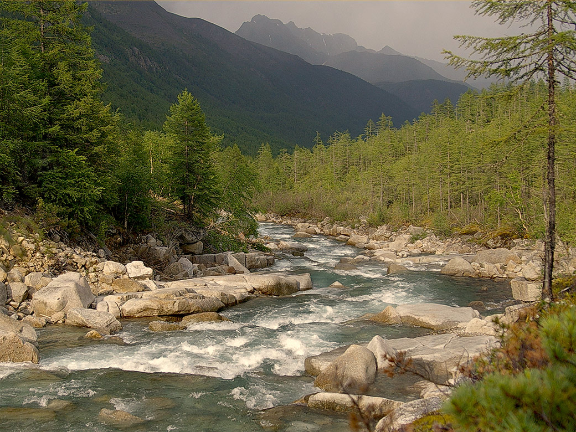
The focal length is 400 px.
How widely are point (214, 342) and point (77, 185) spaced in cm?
1078

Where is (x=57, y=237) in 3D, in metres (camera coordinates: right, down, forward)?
(-9.81, 0.91, 17.35)

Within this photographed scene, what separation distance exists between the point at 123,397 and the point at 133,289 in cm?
785

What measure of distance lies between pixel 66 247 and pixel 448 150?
137 feet

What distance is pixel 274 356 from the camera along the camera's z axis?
11970 mm

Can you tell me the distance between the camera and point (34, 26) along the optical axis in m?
19.2

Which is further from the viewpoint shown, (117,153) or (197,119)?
(197,119)

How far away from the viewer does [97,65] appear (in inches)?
849

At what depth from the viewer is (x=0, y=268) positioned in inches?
547

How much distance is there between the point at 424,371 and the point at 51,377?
9.12 meters

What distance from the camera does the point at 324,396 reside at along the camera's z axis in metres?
8.85

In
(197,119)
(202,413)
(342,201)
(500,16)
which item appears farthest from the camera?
(342,201)

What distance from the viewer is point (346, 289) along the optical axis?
20795 mm

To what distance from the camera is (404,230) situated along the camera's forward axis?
4674 cm

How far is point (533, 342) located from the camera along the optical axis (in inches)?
142

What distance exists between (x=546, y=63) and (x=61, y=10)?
20.8m

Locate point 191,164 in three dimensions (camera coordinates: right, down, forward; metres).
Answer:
(-6.50, -3.45, 27.29)

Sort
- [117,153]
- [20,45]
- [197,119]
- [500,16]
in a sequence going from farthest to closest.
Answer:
1. [197,119]
2. [117,153]
3. [20,45]
4. [500,16]

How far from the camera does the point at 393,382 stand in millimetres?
9902

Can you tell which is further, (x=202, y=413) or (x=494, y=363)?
(x=202, y=413)

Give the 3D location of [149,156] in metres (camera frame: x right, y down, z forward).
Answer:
(-10.35, -4.45, 30.29)

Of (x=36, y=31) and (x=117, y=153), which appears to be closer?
(x=36, y=31)

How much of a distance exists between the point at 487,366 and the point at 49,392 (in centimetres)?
909
